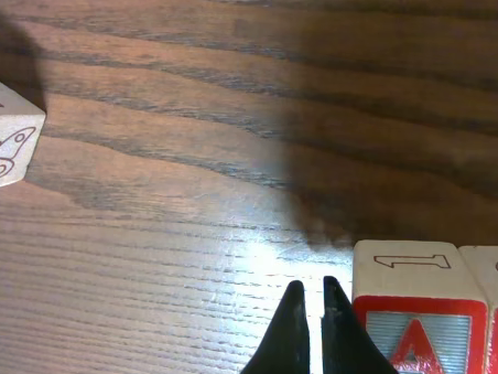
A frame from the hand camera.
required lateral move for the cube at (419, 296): Right
